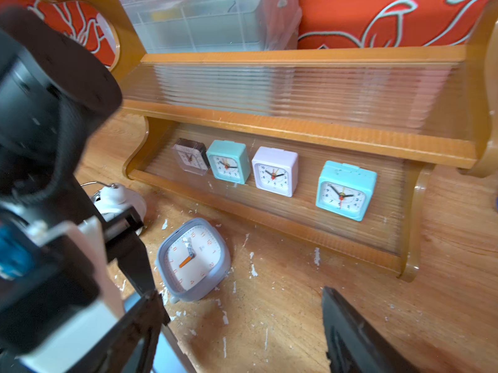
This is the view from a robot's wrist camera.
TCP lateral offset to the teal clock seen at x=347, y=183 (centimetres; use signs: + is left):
-12.5
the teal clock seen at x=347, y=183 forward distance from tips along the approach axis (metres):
0.160
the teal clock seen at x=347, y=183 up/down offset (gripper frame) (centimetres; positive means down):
2.4
